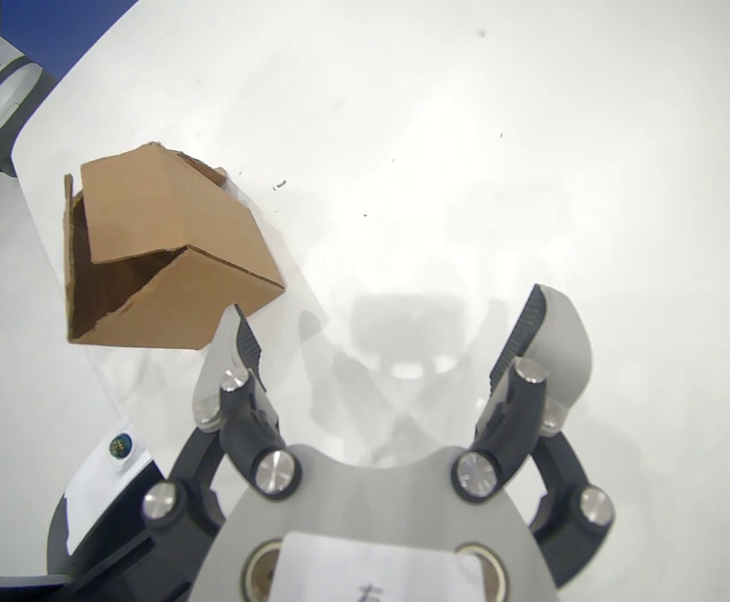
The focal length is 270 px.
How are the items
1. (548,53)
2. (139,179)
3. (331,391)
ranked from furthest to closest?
1. (548,53)
2. (331,391)
3. (139,179)

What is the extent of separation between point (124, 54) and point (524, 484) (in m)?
0.62

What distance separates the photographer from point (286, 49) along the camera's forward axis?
0.26 metres

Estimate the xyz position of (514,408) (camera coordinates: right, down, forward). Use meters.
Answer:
(0.035, 0.031, 0.069)

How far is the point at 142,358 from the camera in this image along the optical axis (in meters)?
0.20

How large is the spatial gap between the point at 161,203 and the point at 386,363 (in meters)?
0.15

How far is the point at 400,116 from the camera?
21.4 centimetres

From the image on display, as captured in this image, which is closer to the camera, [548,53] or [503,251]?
[503,251]

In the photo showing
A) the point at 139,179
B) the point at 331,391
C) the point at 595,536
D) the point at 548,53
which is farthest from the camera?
the point at 548,53

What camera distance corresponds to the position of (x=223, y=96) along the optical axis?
25.8cm

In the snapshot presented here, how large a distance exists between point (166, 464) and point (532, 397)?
23.5 cm

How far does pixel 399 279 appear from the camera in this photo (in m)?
0.18

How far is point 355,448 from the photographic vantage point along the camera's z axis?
0.16 m

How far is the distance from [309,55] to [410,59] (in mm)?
99

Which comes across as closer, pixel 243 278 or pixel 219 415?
pixel 219 415

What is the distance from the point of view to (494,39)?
8.61 inches

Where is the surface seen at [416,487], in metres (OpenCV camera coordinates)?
(0.008, 0.041, 0.055)

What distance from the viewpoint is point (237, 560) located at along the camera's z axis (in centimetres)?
4.6

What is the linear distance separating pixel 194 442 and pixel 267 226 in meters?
0.17

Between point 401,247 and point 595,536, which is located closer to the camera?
point 595,536

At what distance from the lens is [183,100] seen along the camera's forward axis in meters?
0.27

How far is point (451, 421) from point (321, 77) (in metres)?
0.29

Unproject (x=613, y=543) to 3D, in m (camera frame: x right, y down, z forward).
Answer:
(0.120, 0.131, 0.128)
